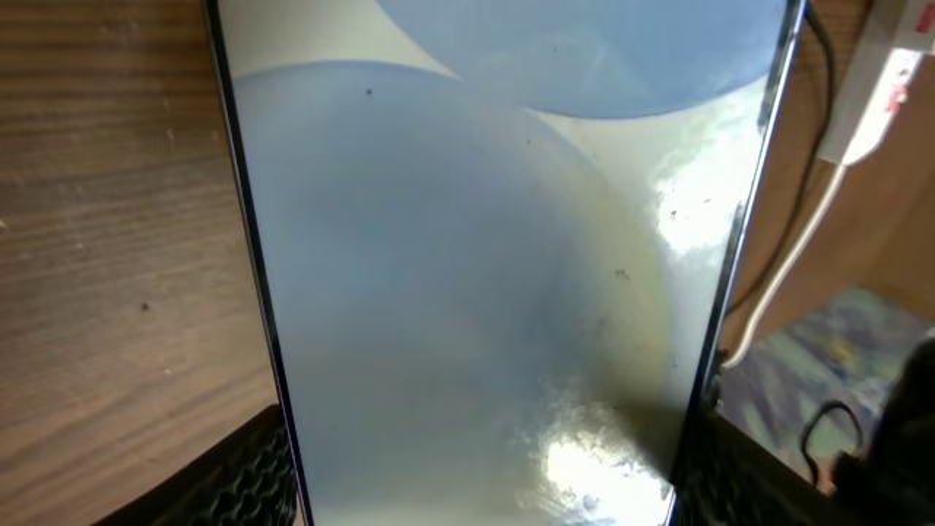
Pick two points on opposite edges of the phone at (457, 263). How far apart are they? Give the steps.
Real size ≈ 7.5 cm
Endpoints: (253, 263), (734, 263)
Apparent size = 734 - 253 = 481 px
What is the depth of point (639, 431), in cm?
8.6
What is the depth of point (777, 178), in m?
0.397
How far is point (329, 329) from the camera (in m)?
0.078
